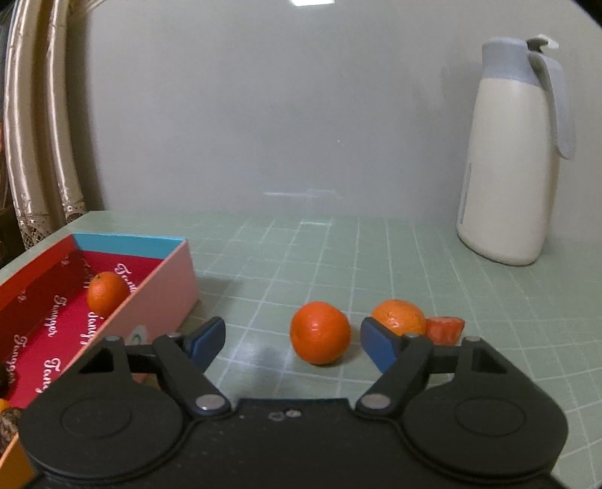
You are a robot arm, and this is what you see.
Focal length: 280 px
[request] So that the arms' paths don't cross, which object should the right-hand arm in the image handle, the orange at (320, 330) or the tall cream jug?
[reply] the tall cream jug
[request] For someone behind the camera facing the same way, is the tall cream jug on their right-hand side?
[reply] yes
